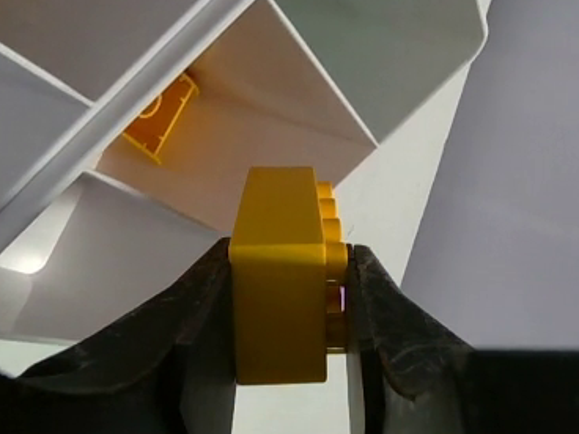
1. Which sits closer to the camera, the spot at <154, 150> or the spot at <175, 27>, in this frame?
The spot at <175, 27>.
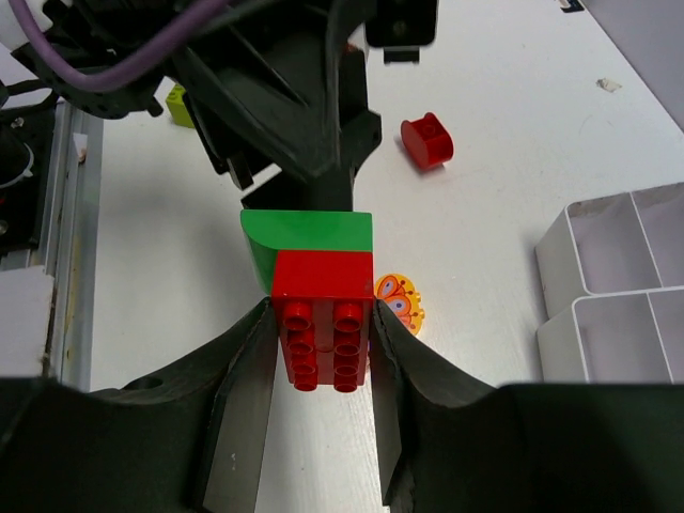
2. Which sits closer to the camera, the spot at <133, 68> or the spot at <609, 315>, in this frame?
The spot at <133, 68>.
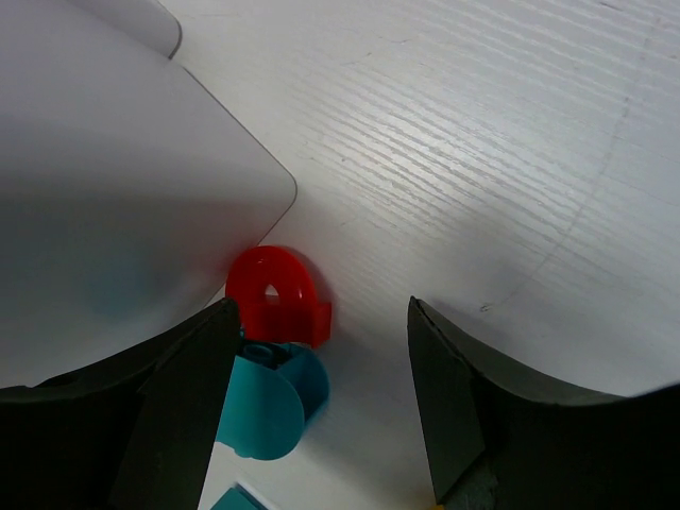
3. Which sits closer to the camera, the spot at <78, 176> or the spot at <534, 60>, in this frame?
The spot at <78, 176>.
